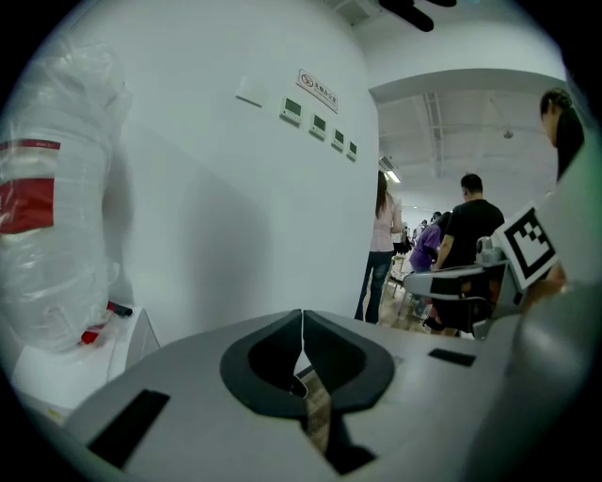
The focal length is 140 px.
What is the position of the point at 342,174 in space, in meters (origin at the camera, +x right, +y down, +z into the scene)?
(0.208, -0.332, 0.653)

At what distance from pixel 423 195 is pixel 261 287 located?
6798 mm

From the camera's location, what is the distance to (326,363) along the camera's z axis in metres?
0.075

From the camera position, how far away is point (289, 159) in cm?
45.1

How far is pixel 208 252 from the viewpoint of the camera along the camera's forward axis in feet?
1.129

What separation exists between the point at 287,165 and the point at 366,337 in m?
0.503

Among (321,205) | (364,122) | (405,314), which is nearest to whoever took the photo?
(321,205)

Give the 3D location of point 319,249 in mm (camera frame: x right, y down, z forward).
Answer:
(83, 39, 634)

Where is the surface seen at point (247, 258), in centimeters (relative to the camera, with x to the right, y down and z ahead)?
(-16.4, 5.3, 42.3)

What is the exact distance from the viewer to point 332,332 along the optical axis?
75 millimetres

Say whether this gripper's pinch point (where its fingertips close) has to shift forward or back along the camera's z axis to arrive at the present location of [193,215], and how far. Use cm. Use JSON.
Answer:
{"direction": "forward", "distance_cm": 19.4}

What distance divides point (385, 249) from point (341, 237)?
75.6cm

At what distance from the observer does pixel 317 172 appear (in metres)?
0.545

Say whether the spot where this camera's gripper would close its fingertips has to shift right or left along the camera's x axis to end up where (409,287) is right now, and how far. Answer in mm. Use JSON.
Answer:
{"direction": "right", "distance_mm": 132}

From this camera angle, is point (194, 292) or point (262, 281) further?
point (262, 281)

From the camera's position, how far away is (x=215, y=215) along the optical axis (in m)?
0.341

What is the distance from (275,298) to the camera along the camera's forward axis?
52.1 cm

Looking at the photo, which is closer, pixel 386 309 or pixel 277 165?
pixel 277 165

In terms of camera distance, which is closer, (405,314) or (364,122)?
(364,122)

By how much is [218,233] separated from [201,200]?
0.100m

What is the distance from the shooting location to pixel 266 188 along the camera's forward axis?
42.1 cm

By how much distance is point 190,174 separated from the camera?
0.279 metres

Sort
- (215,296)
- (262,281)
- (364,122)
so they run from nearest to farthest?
(215,296), (262,281), (364,122)

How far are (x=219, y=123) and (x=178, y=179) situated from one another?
186 millimetres

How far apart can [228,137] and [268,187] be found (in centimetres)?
18.7

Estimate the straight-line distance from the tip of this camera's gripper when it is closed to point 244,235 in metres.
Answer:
0.350

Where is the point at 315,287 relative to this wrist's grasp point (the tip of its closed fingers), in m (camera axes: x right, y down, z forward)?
(0.064, 0.172, 0.561)
